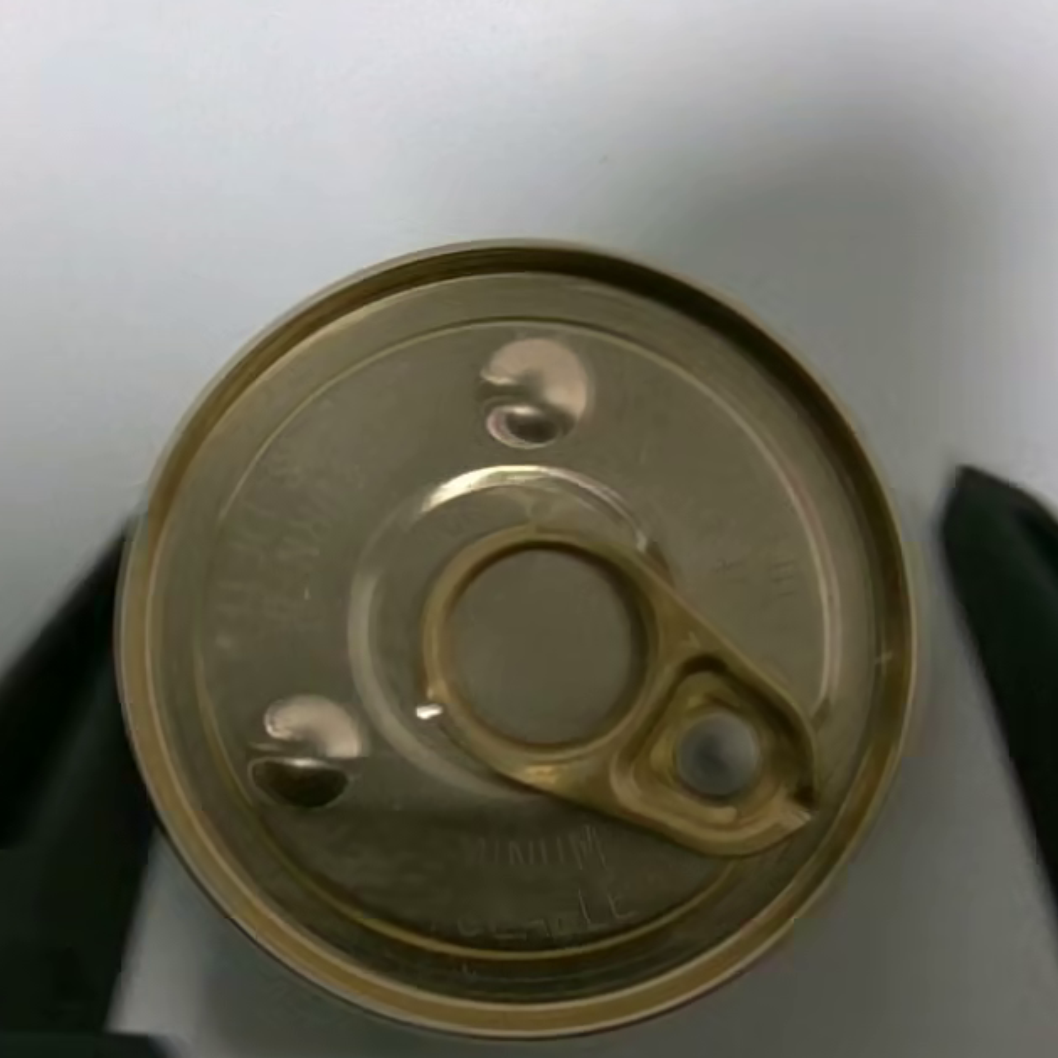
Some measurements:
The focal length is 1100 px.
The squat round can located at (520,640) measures 6.8 cm across.
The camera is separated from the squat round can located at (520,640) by 9.5 cm.
